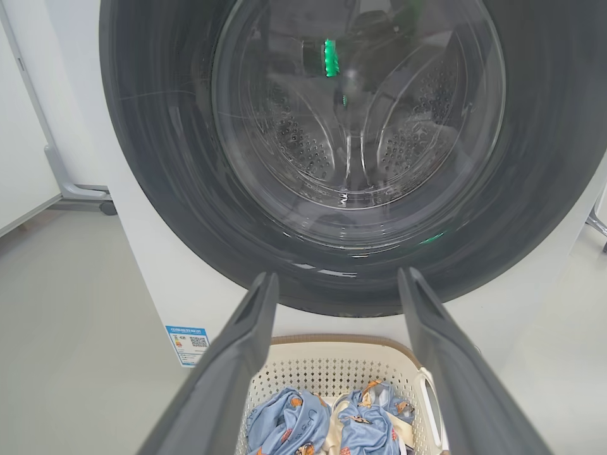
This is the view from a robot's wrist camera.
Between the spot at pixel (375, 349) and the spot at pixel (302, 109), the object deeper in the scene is the spot at pixel (375, 349).
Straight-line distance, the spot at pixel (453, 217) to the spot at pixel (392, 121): 13.8cm.
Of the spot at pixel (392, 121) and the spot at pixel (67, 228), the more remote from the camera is the spot at pixel (67, 228).
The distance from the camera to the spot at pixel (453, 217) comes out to 36.5cm.
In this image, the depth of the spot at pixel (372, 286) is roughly 39.4cm.
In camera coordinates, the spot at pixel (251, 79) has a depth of 34.4cm.
